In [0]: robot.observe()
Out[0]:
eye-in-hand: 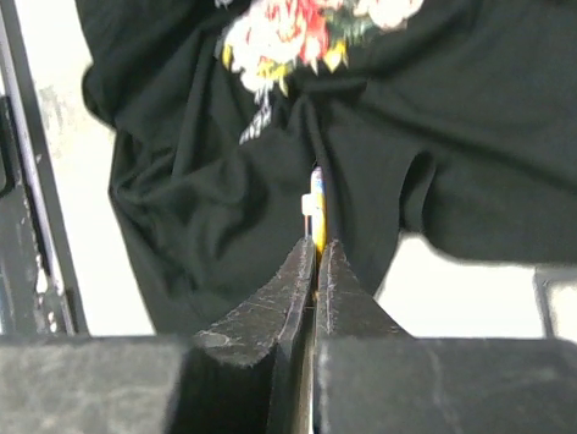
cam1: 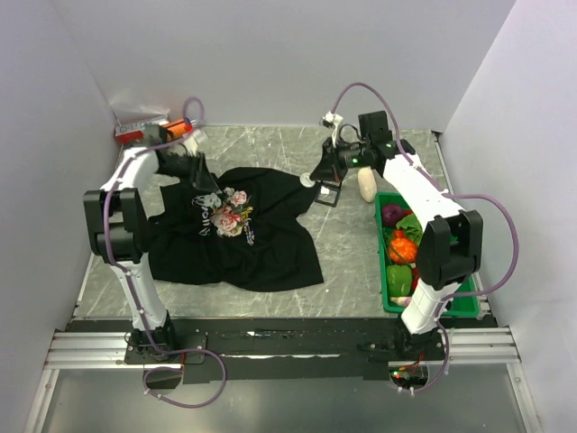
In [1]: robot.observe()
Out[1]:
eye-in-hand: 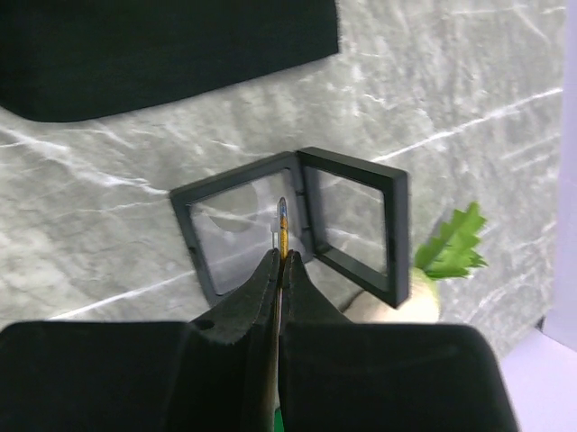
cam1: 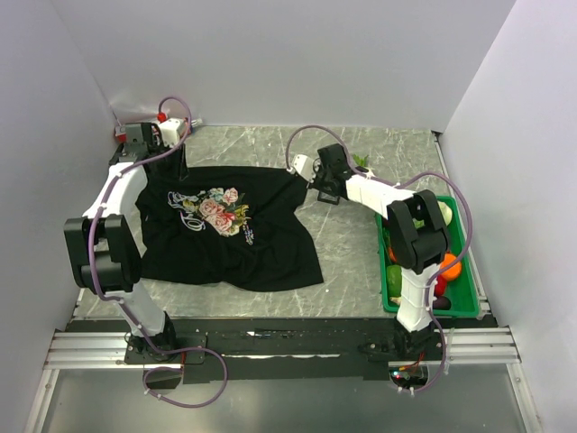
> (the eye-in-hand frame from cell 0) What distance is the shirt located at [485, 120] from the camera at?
~326 mm
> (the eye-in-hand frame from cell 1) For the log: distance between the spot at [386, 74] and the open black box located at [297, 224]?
~104 mm
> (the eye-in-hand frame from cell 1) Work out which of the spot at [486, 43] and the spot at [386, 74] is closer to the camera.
the spot at [386, 74]
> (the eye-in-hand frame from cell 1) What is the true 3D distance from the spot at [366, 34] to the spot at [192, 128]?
~110 mm
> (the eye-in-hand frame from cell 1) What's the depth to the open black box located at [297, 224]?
~210 mm
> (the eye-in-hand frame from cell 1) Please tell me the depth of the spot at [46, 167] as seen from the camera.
~140 mm
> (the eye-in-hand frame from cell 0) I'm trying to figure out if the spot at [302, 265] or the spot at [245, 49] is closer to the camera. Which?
the spot at [302, 265]
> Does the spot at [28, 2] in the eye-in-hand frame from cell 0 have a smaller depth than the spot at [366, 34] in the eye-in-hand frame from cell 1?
no
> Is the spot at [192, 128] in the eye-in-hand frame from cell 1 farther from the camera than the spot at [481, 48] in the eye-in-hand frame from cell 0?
no
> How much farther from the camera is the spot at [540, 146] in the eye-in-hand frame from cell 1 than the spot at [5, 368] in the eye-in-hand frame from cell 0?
294 mm
